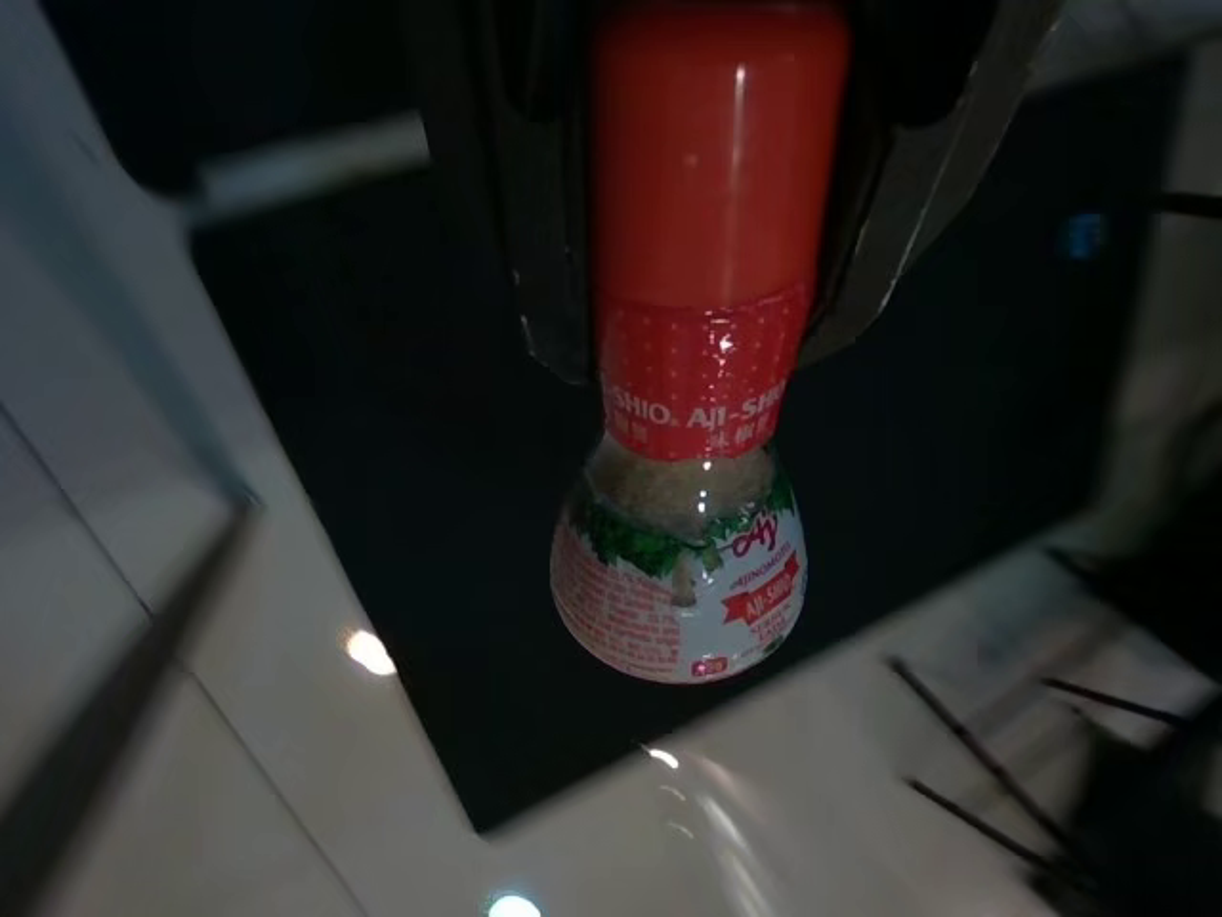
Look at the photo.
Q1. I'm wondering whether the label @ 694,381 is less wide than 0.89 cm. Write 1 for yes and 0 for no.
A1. 0

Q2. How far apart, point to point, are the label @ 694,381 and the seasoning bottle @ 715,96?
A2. around 2.7 cm

